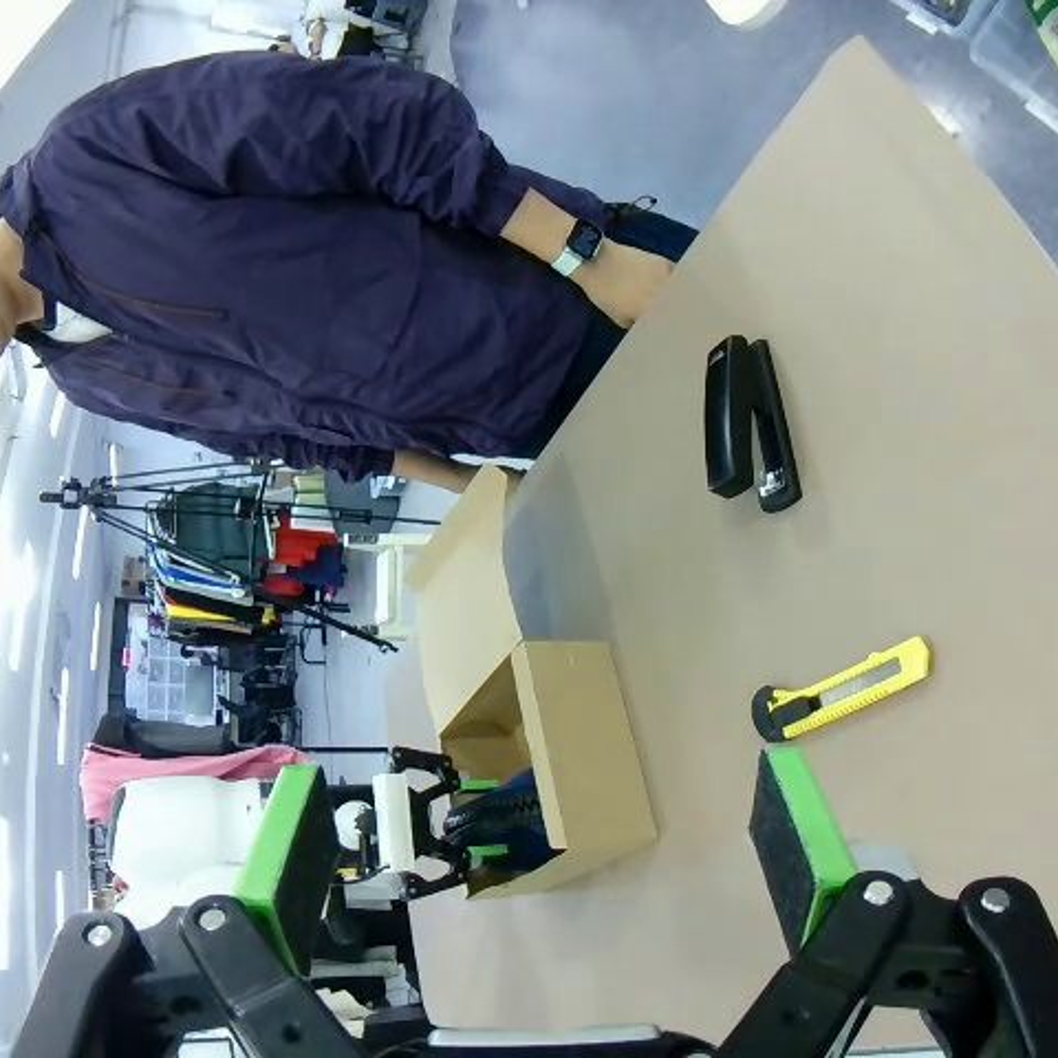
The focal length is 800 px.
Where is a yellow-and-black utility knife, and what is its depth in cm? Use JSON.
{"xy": [843, 691], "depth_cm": 44.4}
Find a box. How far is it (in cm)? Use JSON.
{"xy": [585, 761], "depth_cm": 62.4}
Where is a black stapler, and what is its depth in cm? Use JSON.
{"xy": [750, 422], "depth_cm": 50.6}
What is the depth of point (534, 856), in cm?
68.4
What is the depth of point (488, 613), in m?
0.732
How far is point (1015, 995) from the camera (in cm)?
7.1
